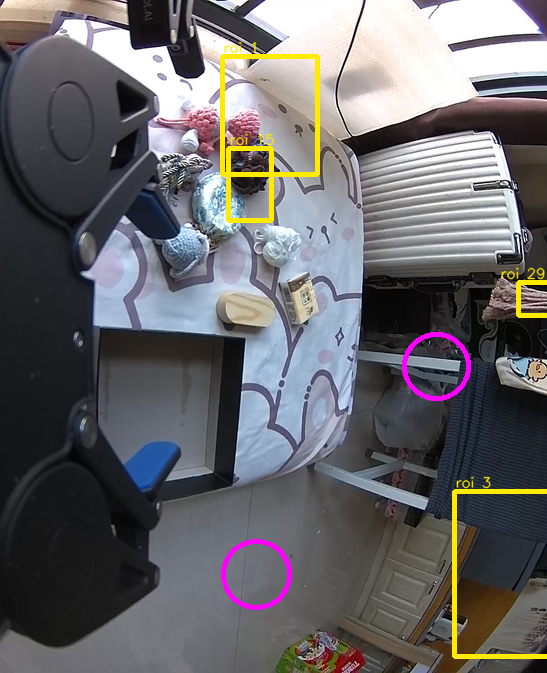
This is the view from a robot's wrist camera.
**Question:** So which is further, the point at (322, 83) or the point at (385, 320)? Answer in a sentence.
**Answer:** The point at (385, 320) is farther.

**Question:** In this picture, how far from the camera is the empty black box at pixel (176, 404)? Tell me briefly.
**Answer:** 40.3 centimetres, roughly.

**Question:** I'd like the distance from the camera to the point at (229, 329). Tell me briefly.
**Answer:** About 45.1 centimetres from the camera.

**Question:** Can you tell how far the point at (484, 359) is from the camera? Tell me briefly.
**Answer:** Around 103.5 centimetres.

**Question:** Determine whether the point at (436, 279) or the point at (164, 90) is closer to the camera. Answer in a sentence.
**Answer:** The point at (164, 90) is the nearer one.

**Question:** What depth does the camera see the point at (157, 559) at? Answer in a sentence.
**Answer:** I'd say 57.2 centimetres.

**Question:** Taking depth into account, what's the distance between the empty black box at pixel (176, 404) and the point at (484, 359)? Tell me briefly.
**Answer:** approx 122.0 centimetres

